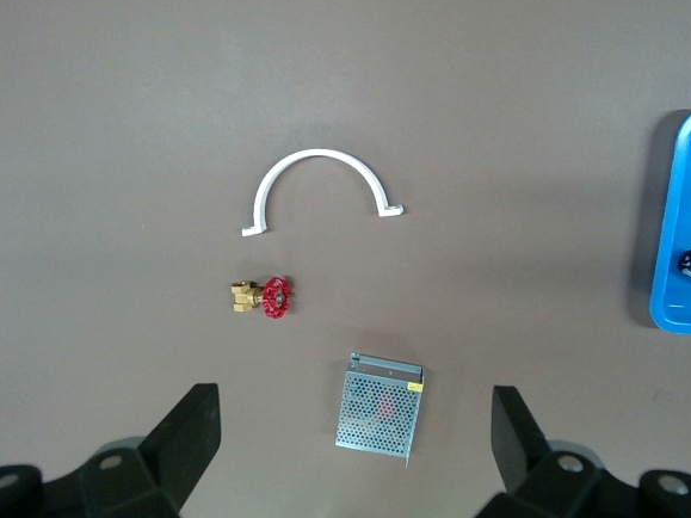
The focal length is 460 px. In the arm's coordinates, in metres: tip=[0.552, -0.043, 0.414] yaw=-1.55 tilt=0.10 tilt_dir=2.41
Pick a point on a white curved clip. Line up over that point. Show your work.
White curved clip: pixel (387, 210)
Where the gripper would land: (400, 231)
Offset right in the picture ≈ -0.013 m
Offset up in the picture ≈ 0.029 m
Picture right, in the arm's axes = (cos(yaw), sin(yaw)) = (cos(-1.55), sin(-1.55)) = (0.021, -1.000)
Picture up, in the arm's axes = (-sin(yaw), cos(yaw)) = (1.000, 0.021)
Move = offset right × picture right + offset up × picture up = -0.013 × (0.021, -1.000) + 0.029 × (1.000, 0.021) = (0.029, 0.014) m
Goal = tip + move = (0.552, -0.043) + (0.029, 0.014) = (0.581, -0.029) m
Length of the move = √(0.029² + 0.014²) = 0.032 m
Lined up already (within 0.02 m)? 0.032 ≥ 0.02, so no
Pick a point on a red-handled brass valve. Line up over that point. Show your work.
Red-handled brass valve: pixel (273, 296)
Where the gripper would land: (400, 231)
Offset right in the picture ≈ -0.154 m
Offset up in the picture ≈ -0.074 m
Picture right, in the arm's axes = (cos(yaw), sin(yaw)) = (cos(-1.55), sin(-1.55)) = (0.021, -1.000)
Picture up, in the arm's axes = (-sin(yaw), cos(yaw)) = (1.000, 0.021)
Move = offset right × picture right + offset up × picture up = -0.154 × (0.021, -1.000) + (-0.074) × (1.000, 0.021) = (-0.077, 0.152) m
Goal = tip + move = (0.552, -0.043) + (-0.077, 0.152) = (0.475, 0.109) m
Length of the move = √((-0.077)² + 0.152²) = 0.170 m
Lined up already (within 0.02 m)? 0.170 ≥ 0.02, so no
